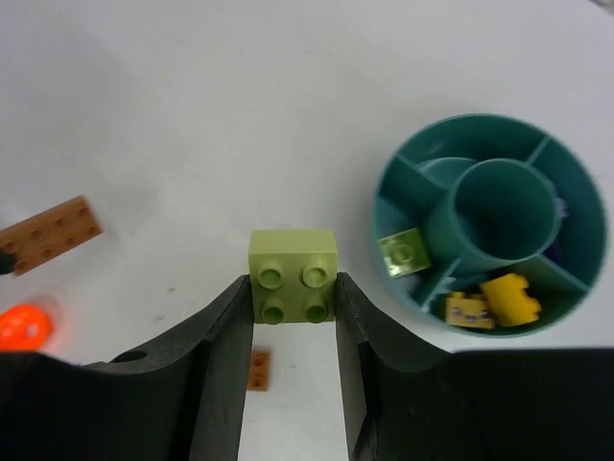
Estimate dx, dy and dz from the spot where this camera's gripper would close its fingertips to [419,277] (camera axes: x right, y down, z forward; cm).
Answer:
(8.8, 1.4, 13.6)

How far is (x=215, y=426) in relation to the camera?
84mm

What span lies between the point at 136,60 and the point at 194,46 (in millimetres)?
63

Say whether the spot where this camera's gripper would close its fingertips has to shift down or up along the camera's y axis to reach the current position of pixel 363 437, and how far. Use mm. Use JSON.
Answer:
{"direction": "down", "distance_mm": 22}

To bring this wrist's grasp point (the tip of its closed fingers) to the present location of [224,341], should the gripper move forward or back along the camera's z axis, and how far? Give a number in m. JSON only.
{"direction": "back", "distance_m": 0.057}

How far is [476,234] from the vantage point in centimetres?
30.4

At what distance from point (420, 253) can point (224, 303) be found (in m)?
0.201

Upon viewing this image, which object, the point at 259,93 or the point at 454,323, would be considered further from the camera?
the point at 259,93

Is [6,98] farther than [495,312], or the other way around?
[6,98]

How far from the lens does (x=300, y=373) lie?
0.321 metres

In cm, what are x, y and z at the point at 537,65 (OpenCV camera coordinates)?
(22.0, -16.1, 36.1)

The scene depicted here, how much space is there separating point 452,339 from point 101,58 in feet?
1.474

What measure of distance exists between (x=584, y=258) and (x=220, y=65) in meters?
0.361

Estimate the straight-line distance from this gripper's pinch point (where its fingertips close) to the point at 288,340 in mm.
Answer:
193

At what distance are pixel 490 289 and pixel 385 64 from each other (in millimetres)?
243

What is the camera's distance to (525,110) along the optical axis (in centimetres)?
35.3

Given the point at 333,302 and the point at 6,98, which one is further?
the point at 6,98

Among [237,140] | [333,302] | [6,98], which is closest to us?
[333,302]

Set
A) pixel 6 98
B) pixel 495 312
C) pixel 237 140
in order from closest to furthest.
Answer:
pixel 495 312 < pixel 237 140 < pixel 6 98

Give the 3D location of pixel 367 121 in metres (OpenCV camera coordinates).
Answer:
(0.056, -0.107, 0.363)

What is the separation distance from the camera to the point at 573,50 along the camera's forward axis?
0.361 m

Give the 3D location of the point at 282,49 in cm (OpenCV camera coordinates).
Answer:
(-2.7, -18.8, 38.6)

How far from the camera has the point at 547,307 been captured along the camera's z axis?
241 millimetres

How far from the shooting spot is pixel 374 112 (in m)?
0.364

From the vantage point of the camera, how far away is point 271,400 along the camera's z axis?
31.9cm

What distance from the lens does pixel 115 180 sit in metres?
0.372

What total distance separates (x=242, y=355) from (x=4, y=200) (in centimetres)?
39.3
